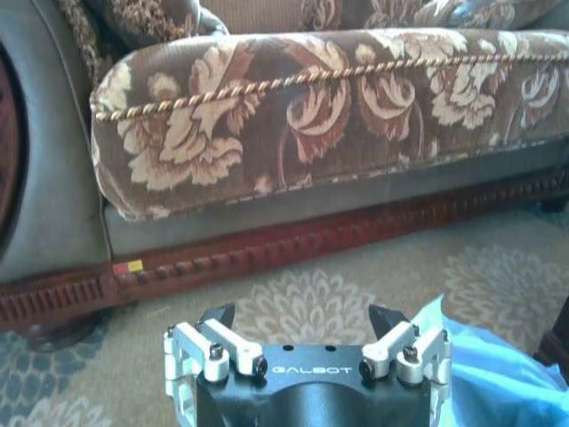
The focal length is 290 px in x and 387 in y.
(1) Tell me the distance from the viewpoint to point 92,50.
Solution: around 513mm
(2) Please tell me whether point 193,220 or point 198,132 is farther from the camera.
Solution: point 193,220
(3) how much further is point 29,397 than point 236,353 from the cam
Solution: around 441mm
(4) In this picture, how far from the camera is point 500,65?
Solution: around 670mm
